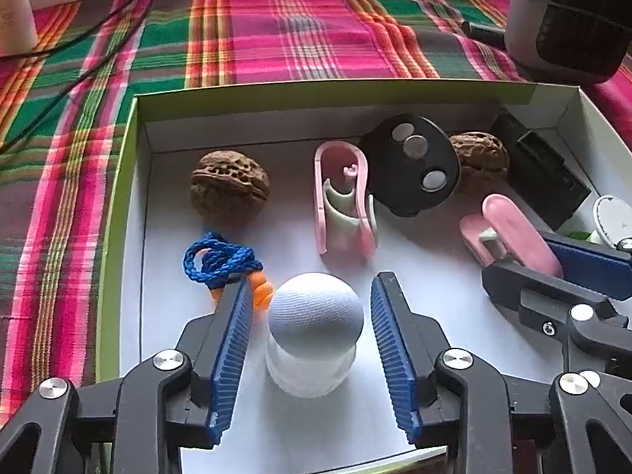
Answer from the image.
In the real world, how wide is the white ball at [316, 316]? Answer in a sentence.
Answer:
The white ball at [316, 316] measures 2.5 cm across.
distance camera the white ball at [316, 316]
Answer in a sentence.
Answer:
Seen from the camera, the white ball at [316, 316] lies at a depth of 9.7 cm.
